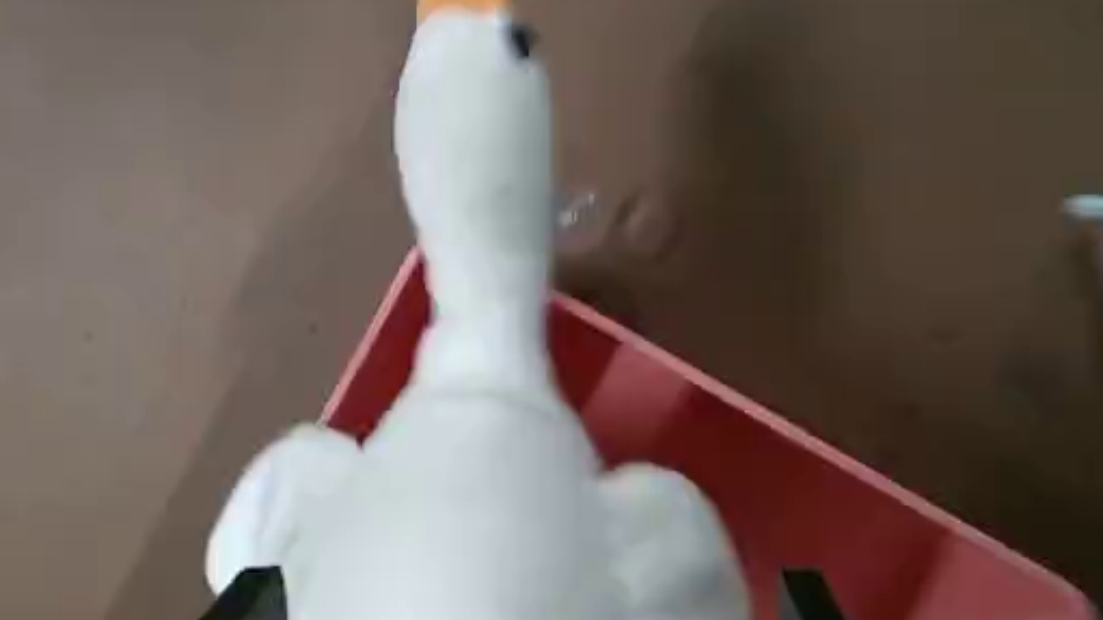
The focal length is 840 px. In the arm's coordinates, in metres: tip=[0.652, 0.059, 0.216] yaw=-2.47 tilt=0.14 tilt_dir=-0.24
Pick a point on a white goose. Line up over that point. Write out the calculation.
White goose: pixel (463, 519)
Going straight down, the gripper lands at: (567, 504)
Error right in the image ~ -0.023 m
Error up in the image ~ -0.001 m
Image right, in the arm's axes = (cos(yaw), sin(yaw)) = (cos(-2.47), sin(-2.47)) = (-0.783, -0.622)
Image up, in the arm's axes = (-sin(yaw), cos(yaw)) = (0.622, -0.783)
Move = error right * image right + error up * image up = -0.023 * (-0.783, -0.622) + (-0.001) * (0.622, -0.783) = (0.017, 0.015) m
Goal = tip + move = (0.652, 0.059) + (0.017, 0.015) = (0.669, 0.074) m
Distance to move = sqrt(0.017**2 + 0.015**2) = 0.023 m
Lined up already (within 0.02 m)? 0.023 >= 0.02, so no
